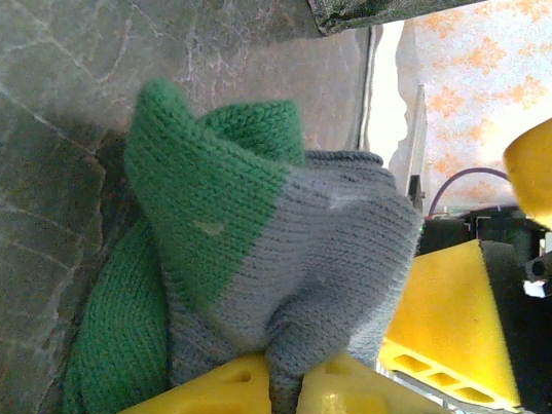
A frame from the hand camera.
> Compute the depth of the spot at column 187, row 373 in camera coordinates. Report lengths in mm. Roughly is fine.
About 84 mm.
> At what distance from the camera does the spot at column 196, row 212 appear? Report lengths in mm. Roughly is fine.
It's about 72 mm away.
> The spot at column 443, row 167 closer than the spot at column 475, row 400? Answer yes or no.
no
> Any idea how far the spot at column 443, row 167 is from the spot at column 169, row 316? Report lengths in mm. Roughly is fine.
I'd say 792 mm.
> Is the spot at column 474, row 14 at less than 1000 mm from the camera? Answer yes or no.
yes
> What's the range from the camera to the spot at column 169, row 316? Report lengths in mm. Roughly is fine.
Estimated at 86 mm.
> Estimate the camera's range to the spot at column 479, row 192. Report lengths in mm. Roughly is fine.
791 mm from the camera.
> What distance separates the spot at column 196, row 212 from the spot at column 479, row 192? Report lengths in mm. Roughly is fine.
Estimated: 832 mm.
